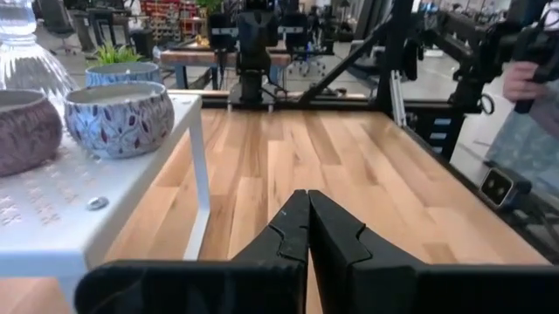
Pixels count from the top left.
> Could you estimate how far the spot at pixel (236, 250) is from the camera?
31.4 cm
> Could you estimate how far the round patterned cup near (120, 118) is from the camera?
16.6 cm
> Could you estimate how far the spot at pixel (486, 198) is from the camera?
40.5 cm
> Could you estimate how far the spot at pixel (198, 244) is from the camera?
31.8 cm
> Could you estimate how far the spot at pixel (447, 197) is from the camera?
42.3 cm
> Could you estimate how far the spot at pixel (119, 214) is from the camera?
13.6 cm
